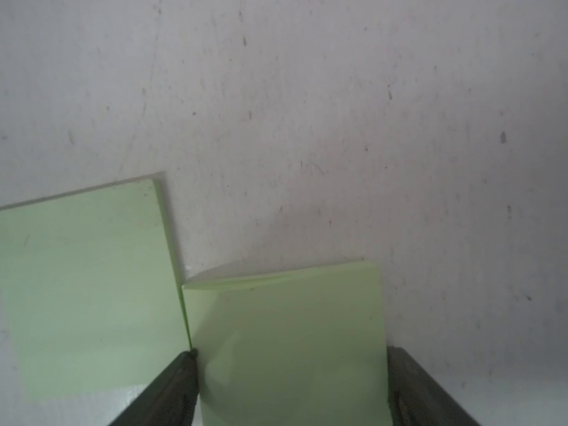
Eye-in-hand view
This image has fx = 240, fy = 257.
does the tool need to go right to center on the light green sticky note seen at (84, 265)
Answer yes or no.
no
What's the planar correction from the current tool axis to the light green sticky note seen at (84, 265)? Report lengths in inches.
left: 3.1, then up: 1.2
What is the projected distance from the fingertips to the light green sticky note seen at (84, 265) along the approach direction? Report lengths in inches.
0.6
